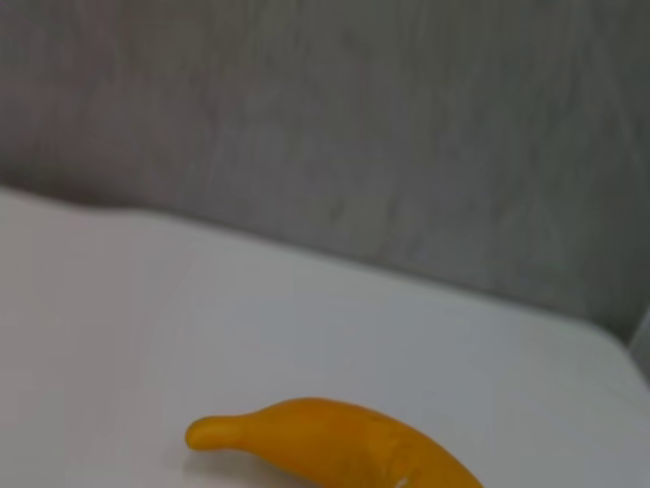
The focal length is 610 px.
(1) What's the z-distance of point [457, 327] from the camera? No need to be exact. Say it as you would aloud.
Solution: forty-nine centimetres
(2) How far away from the viewer does point [450, 101] sit? No need to be exact. Say it as you would aloud.
Solution: forty-five centimetres
(3) Point [446, 36] is how far from point [244, 125]? No need to be exact. Say it as you would aloud.
Solution: sixteen centimetres
(4) Looking at this photo, what's the depth of point [503, 194]? No need to be exact. Say it as you would aloud.
Solution: forty-eight centimetres
(5) How far away from the viewer does point [51, 207] sit? No need to be exact. Say it as you would aloud.
Solution: forty-seven centimetres
(6) is point [446, 36] closer than 20 centimetres to the camera
(Y/N)
Solution: N
(7) the camera and point [244, 125] less than 21 centimetres apart? (Y/N)
Solution: N
